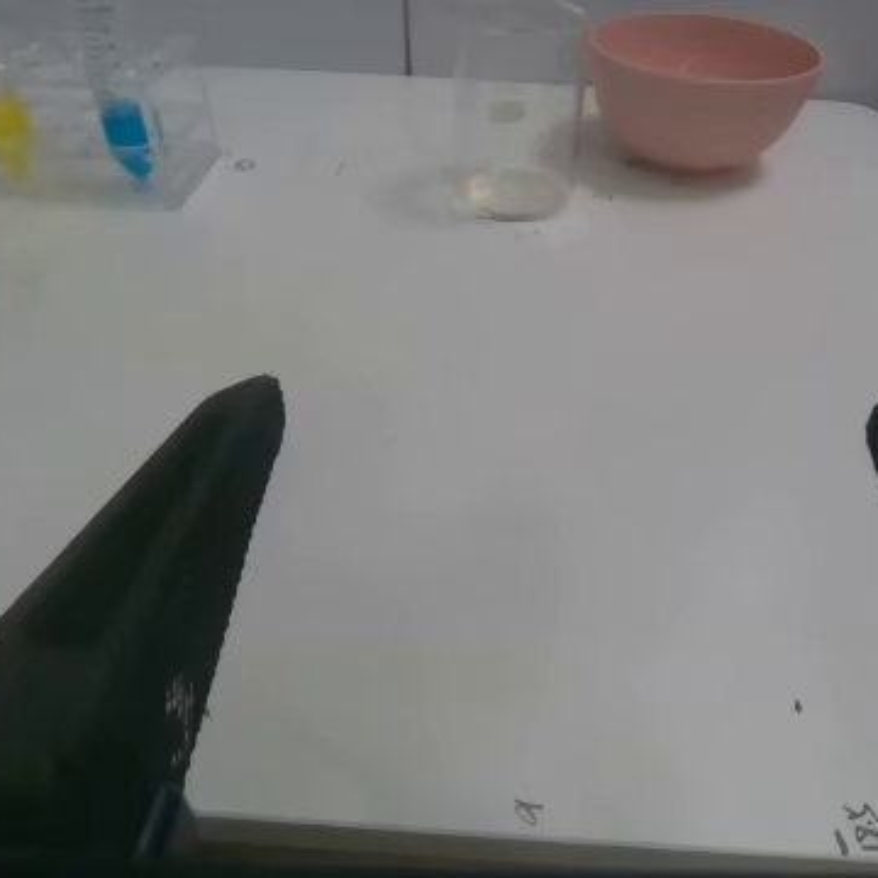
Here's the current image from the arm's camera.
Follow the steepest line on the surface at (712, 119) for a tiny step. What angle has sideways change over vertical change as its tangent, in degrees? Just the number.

19

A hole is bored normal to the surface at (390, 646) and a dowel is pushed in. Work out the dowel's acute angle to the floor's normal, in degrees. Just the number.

0

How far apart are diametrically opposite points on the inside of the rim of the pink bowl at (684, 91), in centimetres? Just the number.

14

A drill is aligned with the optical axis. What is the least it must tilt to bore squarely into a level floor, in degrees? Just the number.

48

